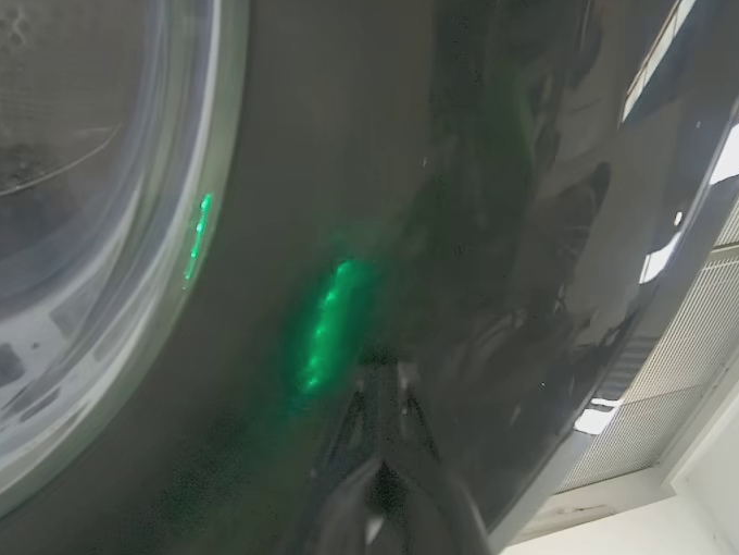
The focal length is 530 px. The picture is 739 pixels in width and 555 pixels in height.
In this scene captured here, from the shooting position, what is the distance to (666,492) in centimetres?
250.2

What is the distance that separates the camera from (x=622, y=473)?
259.7 cm

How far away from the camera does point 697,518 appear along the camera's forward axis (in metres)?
2.367

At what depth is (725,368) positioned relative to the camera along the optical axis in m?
2.176

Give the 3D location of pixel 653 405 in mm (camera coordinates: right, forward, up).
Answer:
(1246, 2265, -563)

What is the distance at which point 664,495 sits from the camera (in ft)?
8.179

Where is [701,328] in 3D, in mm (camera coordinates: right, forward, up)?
(1267, 1969, -195)

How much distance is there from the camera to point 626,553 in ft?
7.488

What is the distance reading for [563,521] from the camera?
2440 millimetres

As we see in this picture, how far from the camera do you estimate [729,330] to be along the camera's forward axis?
6.615 ft

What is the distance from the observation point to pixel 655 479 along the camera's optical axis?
8.389ft
